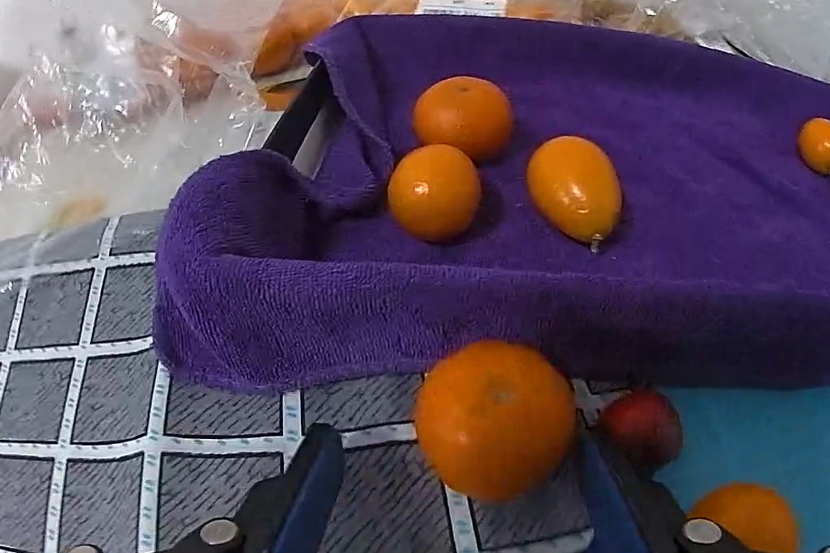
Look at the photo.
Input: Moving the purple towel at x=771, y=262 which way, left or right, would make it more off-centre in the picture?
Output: right
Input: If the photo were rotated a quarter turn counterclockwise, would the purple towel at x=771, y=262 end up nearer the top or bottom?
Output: top
